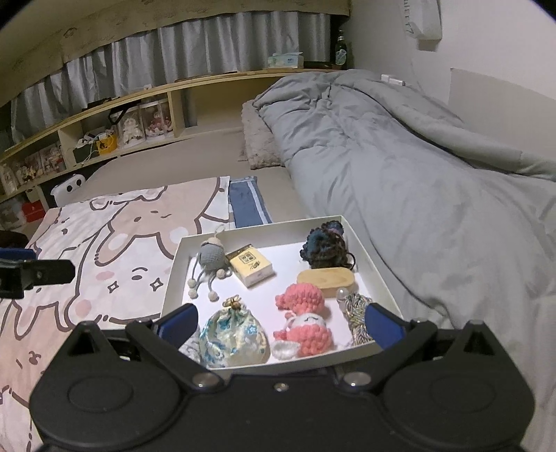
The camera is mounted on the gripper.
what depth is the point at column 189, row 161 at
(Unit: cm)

The depth is 96.2 cm.

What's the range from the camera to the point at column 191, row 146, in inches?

The depth is 42.7 in.

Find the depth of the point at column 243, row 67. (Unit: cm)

Depth: 122.1 cm.

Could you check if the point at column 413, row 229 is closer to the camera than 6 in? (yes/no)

No

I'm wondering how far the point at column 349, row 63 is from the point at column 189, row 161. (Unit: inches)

Around 42.9 in.

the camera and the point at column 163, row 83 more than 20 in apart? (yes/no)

Yes

